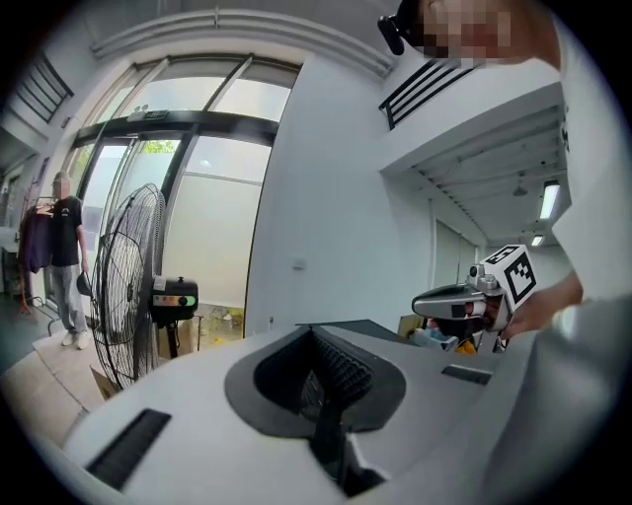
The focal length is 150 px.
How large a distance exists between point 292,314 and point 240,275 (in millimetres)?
581

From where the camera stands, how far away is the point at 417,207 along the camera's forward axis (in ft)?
5.805

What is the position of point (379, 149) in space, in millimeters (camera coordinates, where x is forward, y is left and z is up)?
(1507, -767, 1235)

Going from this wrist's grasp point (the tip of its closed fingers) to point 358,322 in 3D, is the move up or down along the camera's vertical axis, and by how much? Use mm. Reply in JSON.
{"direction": "down", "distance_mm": 460}

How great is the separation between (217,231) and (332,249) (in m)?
1.031

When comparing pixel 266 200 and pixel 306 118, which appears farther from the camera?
pixel 306 118

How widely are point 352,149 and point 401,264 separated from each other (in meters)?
1.389

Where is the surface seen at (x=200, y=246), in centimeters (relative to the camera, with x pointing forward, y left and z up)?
(114.9, 101.6, 5.8)

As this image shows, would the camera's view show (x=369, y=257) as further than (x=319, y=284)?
Yes

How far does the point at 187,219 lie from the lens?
110.3cm

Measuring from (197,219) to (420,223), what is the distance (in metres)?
2.567

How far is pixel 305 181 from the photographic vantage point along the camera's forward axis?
3.864 ft

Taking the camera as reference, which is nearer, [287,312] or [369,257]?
[287,312]

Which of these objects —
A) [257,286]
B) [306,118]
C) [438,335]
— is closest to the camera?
[257,286]

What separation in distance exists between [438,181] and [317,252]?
2.212 m

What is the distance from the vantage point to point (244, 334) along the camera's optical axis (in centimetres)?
99.8

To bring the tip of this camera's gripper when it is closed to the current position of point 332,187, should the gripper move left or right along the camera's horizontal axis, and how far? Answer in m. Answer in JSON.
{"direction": "right", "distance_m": 0.142}

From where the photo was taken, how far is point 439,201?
2006mm

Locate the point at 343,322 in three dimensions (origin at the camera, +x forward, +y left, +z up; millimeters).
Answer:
(1014, -199, -501)

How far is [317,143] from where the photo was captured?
4.026 feet

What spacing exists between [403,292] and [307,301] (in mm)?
1203

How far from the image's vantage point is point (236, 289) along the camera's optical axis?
1.239 m

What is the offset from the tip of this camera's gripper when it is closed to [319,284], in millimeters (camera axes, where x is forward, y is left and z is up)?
(1098, -25, -208)

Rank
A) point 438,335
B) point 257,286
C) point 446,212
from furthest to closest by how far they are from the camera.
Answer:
point 446,212
point 438,335
point 257,286

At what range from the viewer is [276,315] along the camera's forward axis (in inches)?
42.55

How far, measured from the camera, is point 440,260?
2.333 metres

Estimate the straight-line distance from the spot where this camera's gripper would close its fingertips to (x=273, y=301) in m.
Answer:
1.063
